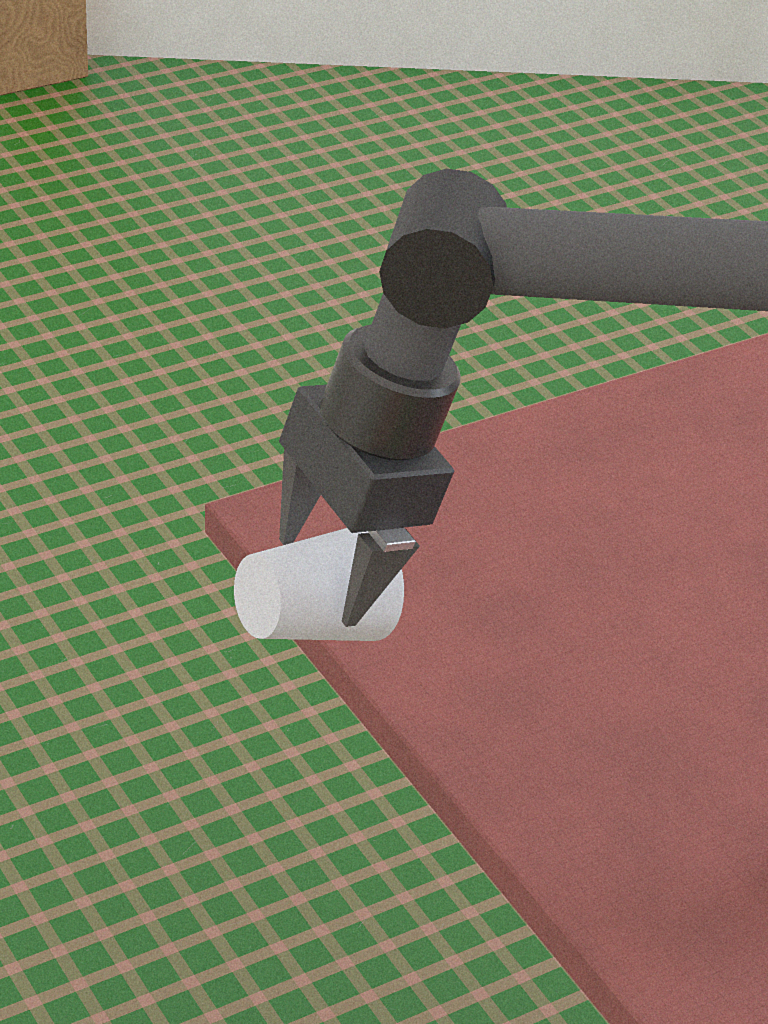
Prompt: I want to know how far the cup near (310, 592) is from the camera. Report lengths in cm. Tell me briefly.
Response: 135 cm, roughly.

Prompt: I want to know how far the surface at (378, 635) is from the camera. Report lengths in cm. Tell me briefly.
Response: 140 cm, roughly.

Prompt: I want to know how far the surface at (363, 632) is from the camera. Report lengths in cm. Tell me briefly.
Response: 139 cm, roughly.

Prompt: I want to know how far the surface at (326, 364) is from the camera. Report lengths in cm. Tell me briefly.
Response: 356 cm, roughly.

Prompt: I want to know how far the surface at (557, 874) is from the camera. Report lengths in cm. Tell me briefly.
Response: 146 cm, roughly.

Prompt: I want to know how far the surface at (644, 266) is from the camera. Report lengths in cm. Tell me briefly.
Response: 121 cm, roughly.

